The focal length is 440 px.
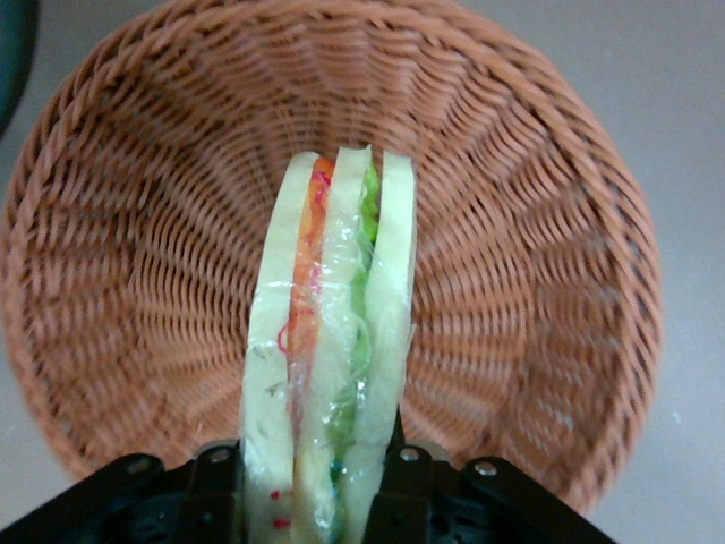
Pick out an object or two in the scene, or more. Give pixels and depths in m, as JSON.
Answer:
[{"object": "basket", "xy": [124, 249], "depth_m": 0.225}, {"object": "sandwich", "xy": [334, 351], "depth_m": 0.122}]

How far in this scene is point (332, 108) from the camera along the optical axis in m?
0.20

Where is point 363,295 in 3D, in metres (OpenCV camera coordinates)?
(-0.001, 0.005, 0.132)

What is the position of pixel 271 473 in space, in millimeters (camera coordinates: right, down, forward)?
(-24, 51, 113)

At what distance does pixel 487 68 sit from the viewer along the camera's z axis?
0.537 ft

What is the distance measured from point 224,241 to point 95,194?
0.202 ft

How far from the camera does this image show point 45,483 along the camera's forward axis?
0.29 m

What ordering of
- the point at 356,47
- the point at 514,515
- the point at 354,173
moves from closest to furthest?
1. the point at 514,515
2. the point at 354,173
3. the point at 356,47

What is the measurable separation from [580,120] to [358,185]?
8.9 centimetres

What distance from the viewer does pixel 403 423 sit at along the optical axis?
24.1 centimetres

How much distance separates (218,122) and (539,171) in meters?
0.15

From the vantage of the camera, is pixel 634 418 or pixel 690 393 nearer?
pixel 634 418

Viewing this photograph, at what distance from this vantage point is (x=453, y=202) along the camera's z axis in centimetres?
21.1

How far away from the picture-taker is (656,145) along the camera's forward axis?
0.679 feet

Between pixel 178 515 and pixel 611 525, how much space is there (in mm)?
268

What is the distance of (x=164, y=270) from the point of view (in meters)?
0.23

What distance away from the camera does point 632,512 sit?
255 millimetres

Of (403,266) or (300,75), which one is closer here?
(403,266)
